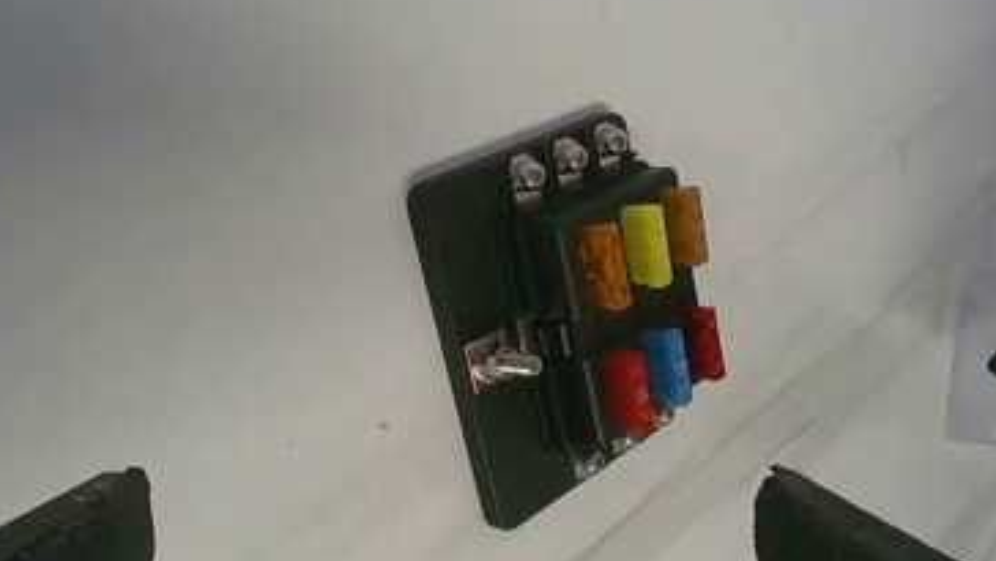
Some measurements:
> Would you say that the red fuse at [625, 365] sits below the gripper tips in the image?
No.
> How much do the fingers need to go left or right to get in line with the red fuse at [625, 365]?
My estimate is 4.4 cm right.
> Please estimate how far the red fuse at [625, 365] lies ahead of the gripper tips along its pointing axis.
6.5 cm along the approach axis.
